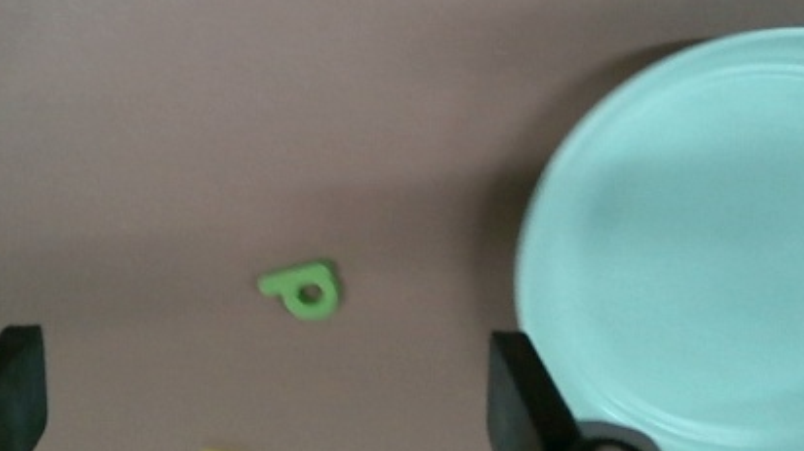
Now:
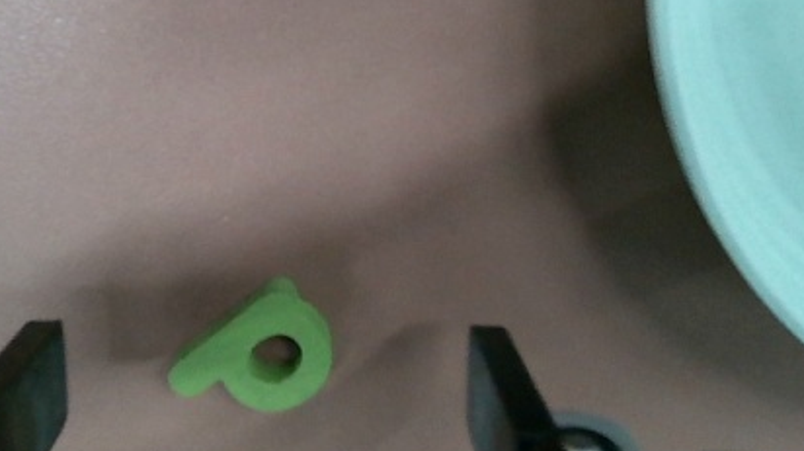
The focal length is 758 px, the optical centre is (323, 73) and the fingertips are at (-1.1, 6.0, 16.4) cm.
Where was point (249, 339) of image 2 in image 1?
[300, 281]
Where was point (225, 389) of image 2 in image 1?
[282, 299]
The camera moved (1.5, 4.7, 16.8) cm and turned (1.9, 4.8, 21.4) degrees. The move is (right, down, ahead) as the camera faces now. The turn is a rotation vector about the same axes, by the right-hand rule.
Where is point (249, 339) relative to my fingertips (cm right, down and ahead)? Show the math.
Match in image 1: (300, 281)
Lens distortion: small
With the camera's turn undone = (300, 281) rotated by (-1.9, -4.8, -21.4) degrees = (320, 314)
Disparity in x = 320 - 249 = 71 px
Pixels from centre = 320 - 323 = -3 px
Depth = (focal length * move right - pixels from centre * move ahead) / disparity = (758 * 1.5 - (-3) * 16.8) / 71 = (1137 - (-50.4)) / 71 = 1187.4 / 71 = 16.7 cm
Right of the camera = (x - centre x) * depth / focal length = (249 - 323) * 16.7 / 758 = -1.6 cm
Down from the camera = (y - centre y) * depth / focal length = (339 - 73) * 16.7 / 758 = 5.9 cm
From the fingertips = (right, down, depth) - fingertips = (-1.6, 5.9, 16.7) - (-1.1, 6.0, 16.4) = (-0.5, -0.1, 0.3) cm
Between the fingers? yes
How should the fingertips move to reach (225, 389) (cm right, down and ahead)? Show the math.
Match in image 1: (282, 299)
Lens distortion: small
With the camera's turn undone = (282, 299) rotated by (-1.9, -4.8, -21.4) degrees = (310, 338)
Disparity in x = 310 - 225 = 85 px
Pixels from centre = 310 - 323 = -13 px
Depth = (focal length * move right - pixels from centre * move ahead) / disparity = (758 * 1.5 - (-13) * 16.8) / 85 = (1137 - (-218.4)) / 85 = 1355.4 / 85 = 15.9 cm
Right of the camera = (x - centre x) * depth / focal length = (225 - 323) * 15.9 / 758 = -2.1 cm
Down from the camera = (y - centre y) * depth / focal length = (389 - 73) * 15.9 / 758 = 6.6 cm
From the fingertips = (right, down, depth) - fingertips = (-2.1, 6.6, 15.9) - (-1.1, 6.0, 16.4) = (-1.0, 0.6, -0.5) cm
Between the fingers? yes
